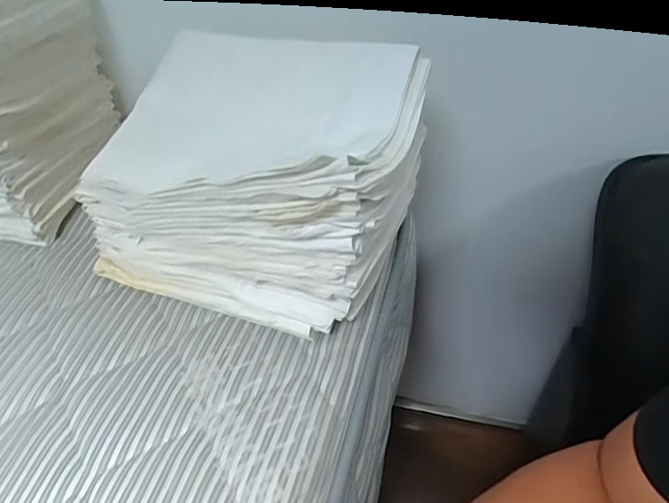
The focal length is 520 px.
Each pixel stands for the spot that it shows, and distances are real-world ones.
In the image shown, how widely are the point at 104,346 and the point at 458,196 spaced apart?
0.460 m

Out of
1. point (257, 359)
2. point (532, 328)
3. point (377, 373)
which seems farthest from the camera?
point (532, 328)

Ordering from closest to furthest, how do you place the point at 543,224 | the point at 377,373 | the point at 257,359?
the point at 257,359 → the point at 377,373 → the point at 543,224

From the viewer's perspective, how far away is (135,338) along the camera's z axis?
53.4cm

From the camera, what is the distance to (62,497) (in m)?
0.422

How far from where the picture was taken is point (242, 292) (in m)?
0.490

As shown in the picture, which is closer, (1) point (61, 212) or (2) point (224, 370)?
(2) point (224, 370)

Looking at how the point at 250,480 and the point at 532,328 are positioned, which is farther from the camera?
the point at 532,328

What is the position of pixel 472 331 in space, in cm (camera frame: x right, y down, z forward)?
(28.5, 16.5, 108.0)

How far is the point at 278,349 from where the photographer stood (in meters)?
0.496

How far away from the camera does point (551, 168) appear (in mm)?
629

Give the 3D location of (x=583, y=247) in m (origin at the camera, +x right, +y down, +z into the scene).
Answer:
(0.411, -0.007, 0.865)

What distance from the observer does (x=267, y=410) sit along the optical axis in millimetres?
447

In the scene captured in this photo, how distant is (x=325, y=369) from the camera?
47.7cm

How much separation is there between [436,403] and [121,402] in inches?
36.01

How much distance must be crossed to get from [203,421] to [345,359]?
0.137 meters

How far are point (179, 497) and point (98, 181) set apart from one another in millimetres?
275

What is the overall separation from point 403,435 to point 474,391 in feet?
0.734

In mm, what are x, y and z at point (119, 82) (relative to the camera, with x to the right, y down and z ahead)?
(-283, -222, 691)

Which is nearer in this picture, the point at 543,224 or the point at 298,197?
the point at 298,197

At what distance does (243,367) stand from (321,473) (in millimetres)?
120

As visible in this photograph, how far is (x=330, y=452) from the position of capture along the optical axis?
1.415ft

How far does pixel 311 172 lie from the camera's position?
0.373m
